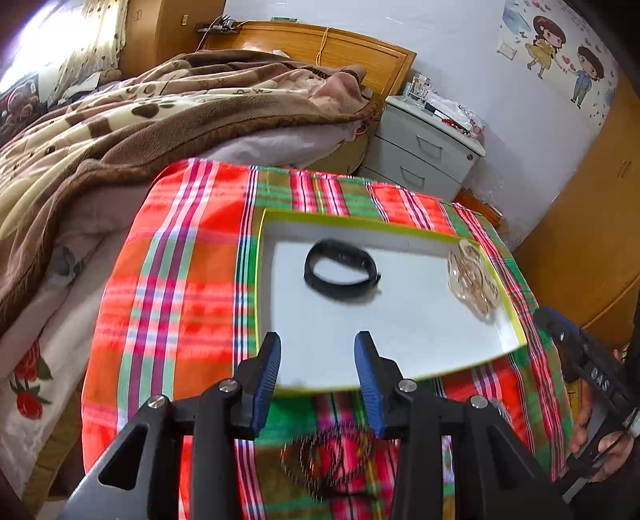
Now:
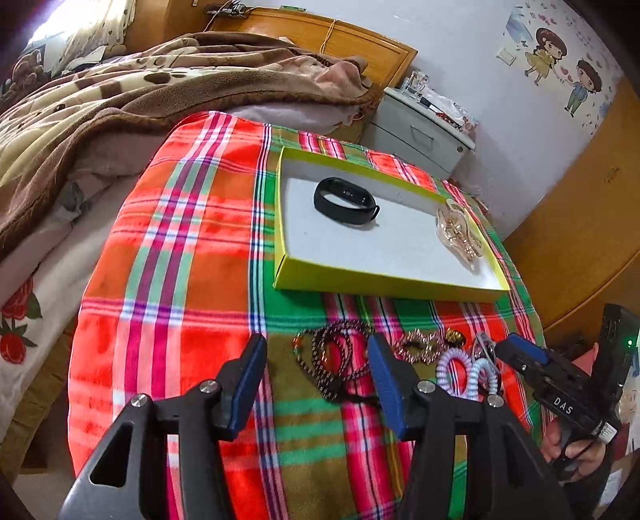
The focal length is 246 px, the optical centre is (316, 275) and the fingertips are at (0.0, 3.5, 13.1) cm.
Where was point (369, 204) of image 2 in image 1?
[369, 269]
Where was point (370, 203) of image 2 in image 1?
[370, 267]
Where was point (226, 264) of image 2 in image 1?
[209, 372]
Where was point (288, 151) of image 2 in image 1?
[271, 214]
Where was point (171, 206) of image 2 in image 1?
[148, 299]
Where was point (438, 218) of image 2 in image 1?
[450, 263]
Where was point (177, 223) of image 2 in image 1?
[155, 321]
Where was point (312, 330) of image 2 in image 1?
[300, 439]
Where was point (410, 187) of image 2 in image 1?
[419, 232]
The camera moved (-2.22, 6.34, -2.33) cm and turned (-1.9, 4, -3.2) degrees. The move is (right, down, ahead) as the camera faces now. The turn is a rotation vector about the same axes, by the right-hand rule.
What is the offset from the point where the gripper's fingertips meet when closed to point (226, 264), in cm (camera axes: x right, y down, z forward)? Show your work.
Match in image 1: (209, 372)
Lens distortion: too large to triangulate
Depth by eye ≈ 16.4 cm
Right of the camera ≈ -6.3 cm
Down from the camera ≈ -0.8 cm
From the fingertips = (right, down, depth) - fingertips = (-6.3, -0.8, 16.4) - (0.0, 3.5, 13.1) = (-6.3, -4.3, 3.3) cm
Would closing now pinch that exact spot? no
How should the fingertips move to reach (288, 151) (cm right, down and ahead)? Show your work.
Match in image 1: (271, 214)
Lens distortion: too large to triangulate
Depth by eye ≈ 23.0 cm
Right of the camera ≈ -2.9 cm
Down from the camera ≈ -12.7 cm
From the fingertips = (right, down, depth) - fingertips = (-2.9, -12.7, 23.0) - (0.0, 3.5, 13.1) = (-2.9, -16.2, 9.9) cm
Would closing now pinch that exact spot? no
